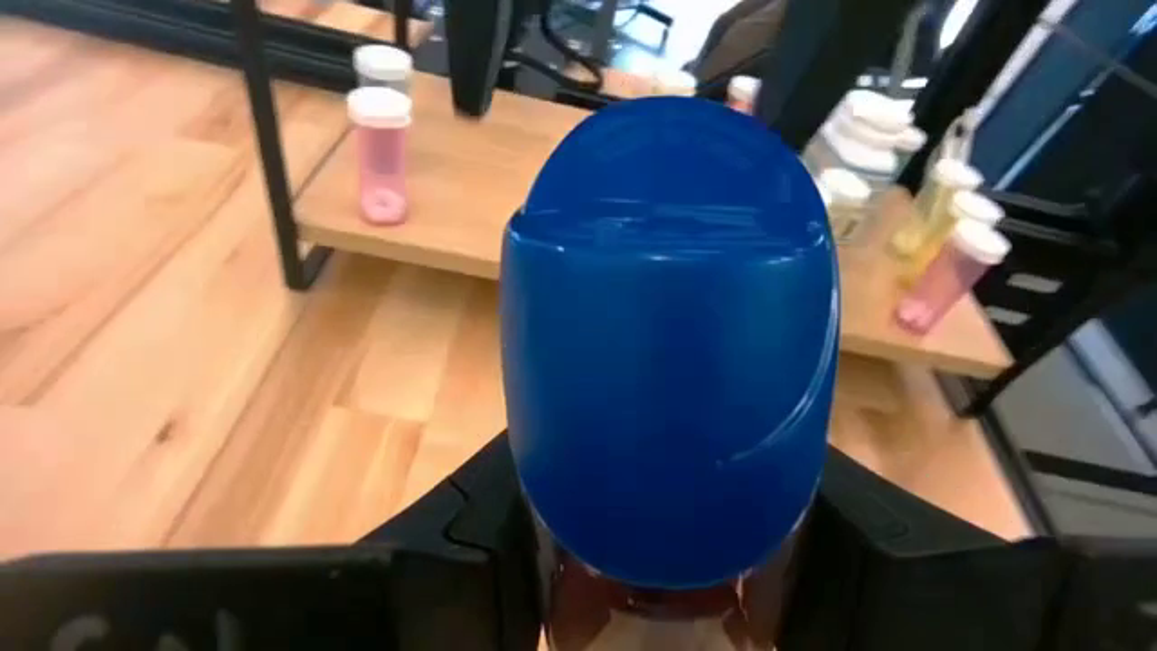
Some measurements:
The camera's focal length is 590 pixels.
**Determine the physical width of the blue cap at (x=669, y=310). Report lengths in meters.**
~0.036 meters

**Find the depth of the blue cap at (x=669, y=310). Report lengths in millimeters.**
~57 millimeters

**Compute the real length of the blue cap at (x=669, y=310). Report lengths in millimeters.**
~60 millimeters

